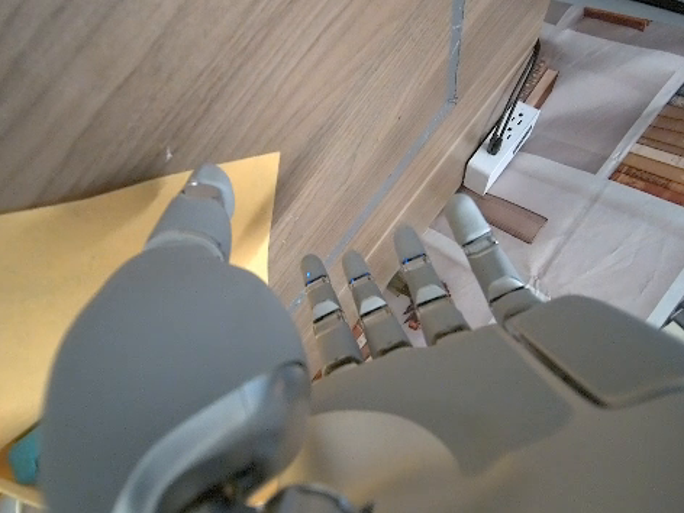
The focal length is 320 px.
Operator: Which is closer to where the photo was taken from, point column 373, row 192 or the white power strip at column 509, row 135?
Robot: Point column 373, row 192
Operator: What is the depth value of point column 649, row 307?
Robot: ~44.4 cm
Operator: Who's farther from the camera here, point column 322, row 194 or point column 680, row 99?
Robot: Point column 680, row 99
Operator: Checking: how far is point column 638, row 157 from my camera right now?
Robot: ~50.7 cm
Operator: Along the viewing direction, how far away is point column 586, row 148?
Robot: ~53.6 cm
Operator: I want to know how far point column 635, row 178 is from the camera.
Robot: ~49.9 cm
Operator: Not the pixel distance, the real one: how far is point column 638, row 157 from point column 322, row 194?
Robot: ~53.1 cm
